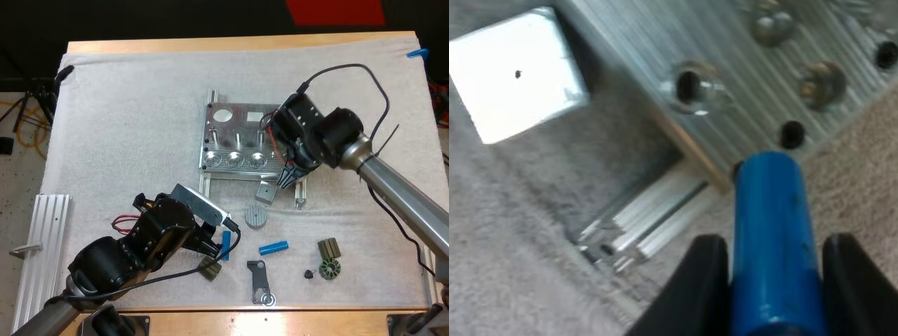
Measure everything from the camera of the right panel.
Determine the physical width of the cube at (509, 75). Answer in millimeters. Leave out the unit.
42

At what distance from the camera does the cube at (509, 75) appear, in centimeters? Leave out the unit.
22.9

